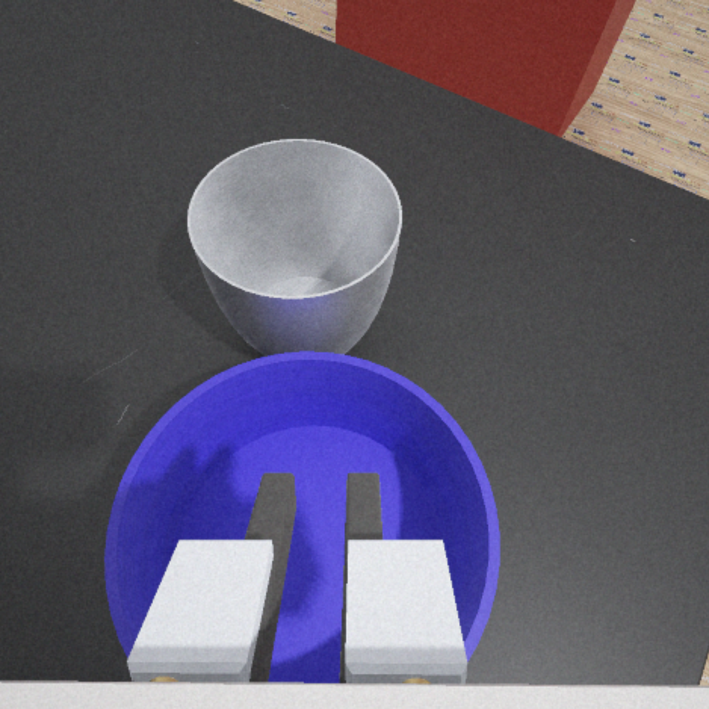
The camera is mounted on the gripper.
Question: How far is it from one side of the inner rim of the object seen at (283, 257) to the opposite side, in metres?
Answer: 0.095 meters.

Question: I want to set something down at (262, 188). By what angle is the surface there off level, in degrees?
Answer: 87°.

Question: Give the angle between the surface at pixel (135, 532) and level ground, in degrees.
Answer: 89°.

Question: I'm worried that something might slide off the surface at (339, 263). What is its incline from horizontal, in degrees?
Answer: 71°.

